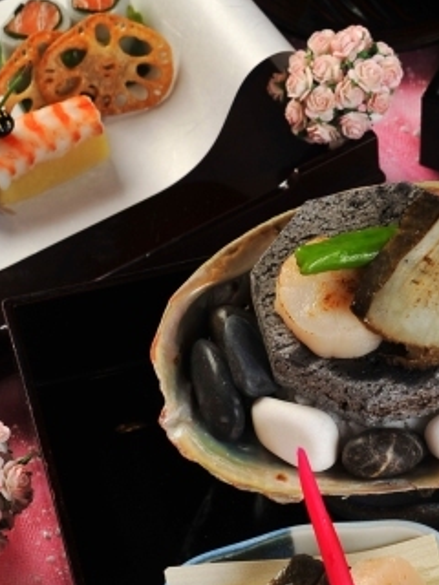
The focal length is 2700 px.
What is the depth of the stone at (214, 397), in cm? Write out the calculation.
Edge pixels: (192, 344), (237, 442)
Physical span ≈ 3.8 cm
Span in the image = √((237 − 192)² + (442 − 344)²) = 108 px
Depth = focal length × physical span ÷ span in the image = 2700 × 3.8 ÷ 108 = 95.0 cm
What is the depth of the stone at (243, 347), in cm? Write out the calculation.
Edge pixels: (223, 305), (262, 398)
Physical span ≈ 3.5 cm
Span in the image = √((262 − 223)² + (398 − 305)²) = 101 px
Depth = focal length × physical span ÷ span in the image = 2700 × 3.5 ÷ 101 = 93.6 cm
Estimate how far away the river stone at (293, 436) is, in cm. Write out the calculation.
Edge pixels: (251, 417), (338, 445)
Physical span ≈ 3.2 cm
Span in the image = √((338 − 251)² + (445 − 417)²) = 91 px
Depth = focal length × physical span ÷ span in the image = 2700 × 3.2 ÷ 91 = 94.9 cm
